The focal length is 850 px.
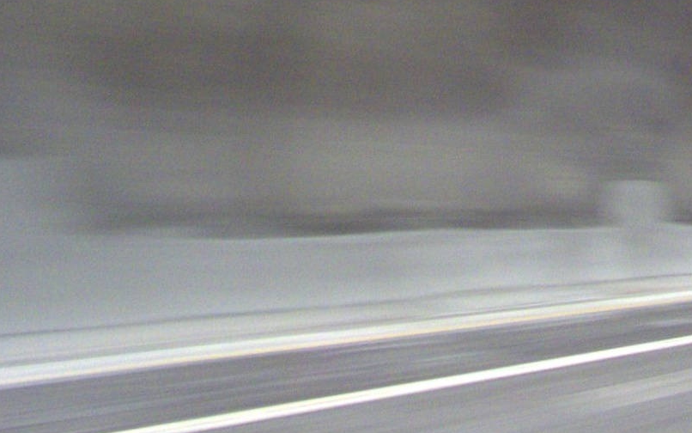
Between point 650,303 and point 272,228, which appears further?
point 650,303

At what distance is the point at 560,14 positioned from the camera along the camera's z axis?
12.1 m

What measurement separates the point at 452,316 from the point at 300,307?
1.80m

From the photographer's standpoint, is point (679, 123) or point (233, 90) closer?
point (233, 90)

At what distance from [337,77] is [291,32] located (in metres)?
0.86

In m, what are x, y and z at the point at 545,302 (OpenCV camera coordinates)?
(2.61, 1.08, 10.89)

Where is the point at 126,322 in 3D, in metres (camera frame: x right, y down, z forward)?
(-2.20, 1.04, 9.26)

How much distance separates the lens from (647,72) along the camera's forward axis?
1356cm

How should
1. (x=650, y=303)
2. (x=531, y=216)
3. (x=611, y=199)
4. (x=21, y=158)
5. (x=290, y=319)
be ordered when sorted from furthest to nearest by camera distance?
(x=611, y=199), (x=531, y=216), (x=650, y=303), (x=290, y=319), (x=21, y=158)

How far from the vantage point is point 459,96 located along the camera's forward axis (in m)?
11.8

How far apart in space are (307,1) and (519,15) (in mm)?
3285

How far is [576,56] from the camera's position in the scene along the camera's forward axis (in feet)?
41.5

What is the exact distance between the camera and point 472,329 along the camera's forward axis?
935 cm

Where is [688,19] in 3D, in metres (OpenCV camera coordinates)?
(5.69, -3.16, 13.43)

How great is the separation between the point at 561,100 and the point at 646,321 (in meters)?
4.33

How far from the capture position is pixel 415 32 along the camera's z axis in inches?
436

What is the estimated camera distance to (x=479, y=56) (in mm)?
11737

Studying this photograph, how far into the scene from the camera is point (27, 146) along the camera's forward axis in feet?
29.6

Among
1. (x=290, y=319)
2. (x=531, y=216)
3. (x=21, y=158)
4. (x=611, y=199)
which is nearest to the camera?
(x=21, y=158)

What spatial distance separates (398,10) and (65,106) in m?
4.09

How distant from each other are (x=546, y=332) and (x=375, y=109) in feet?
12.1

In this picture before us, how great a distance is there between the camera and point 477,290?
38.7ft

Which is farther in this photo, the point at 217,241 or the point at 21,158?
the point at 217,241
